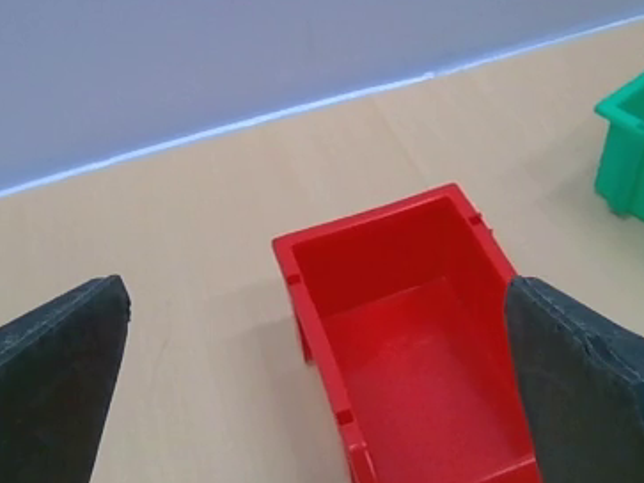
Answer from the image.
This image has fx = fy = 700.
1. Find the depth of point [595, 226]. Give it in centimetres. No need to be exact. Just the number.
49
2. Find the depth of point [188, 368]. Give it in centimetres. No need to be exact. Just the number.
45
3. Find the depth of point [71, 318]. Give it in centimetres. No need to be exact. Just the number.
12
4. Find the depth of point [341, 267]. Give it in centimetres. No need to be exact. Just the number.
43
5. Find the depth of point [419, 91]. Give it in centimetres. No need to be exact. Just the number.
62
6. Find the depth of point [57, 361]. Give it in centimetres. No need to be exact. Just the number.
12
